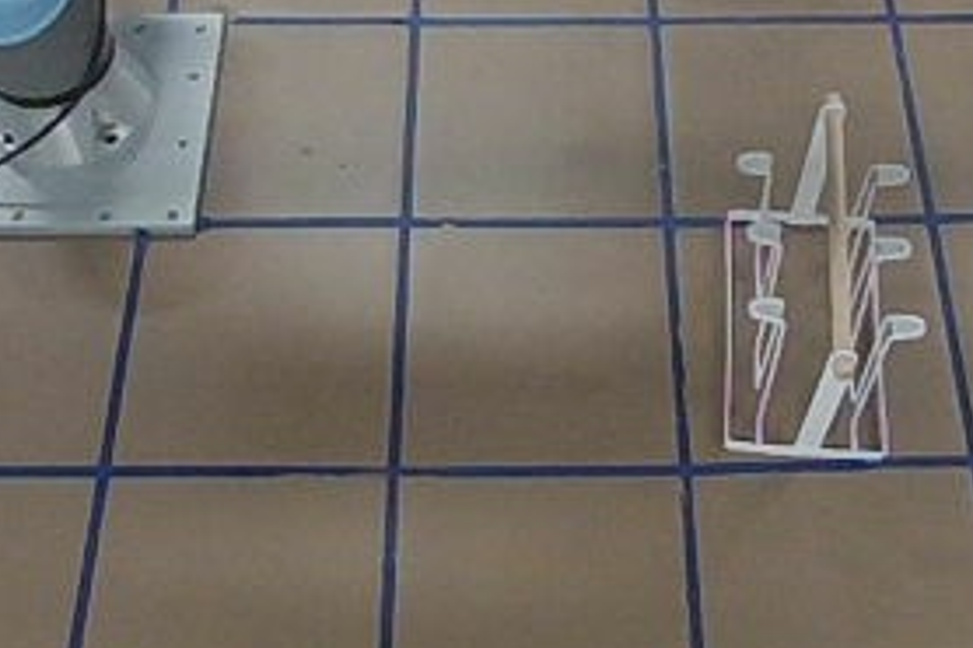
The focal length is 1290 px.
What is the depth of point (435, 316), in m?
1.130
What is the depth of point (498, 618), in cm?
100.2
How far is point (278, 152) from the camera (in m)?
1.224
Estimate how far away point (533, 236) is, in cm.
117.6
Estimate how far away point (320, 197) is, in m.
1.194
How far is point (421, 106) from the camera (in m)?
1.246
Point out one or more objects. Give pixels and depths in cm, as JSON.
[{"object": "white wire cup rack", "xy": [803, 324], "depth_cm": 111.8}]
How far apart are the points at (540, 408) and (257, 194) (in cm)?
33.8
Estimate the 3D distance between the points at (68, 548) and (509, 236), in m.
0.455
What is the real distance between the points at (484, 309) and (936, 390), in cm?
39.2
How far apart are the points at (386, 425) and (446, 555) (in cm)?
12.3
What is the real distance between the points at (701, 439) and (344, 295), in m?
0.337
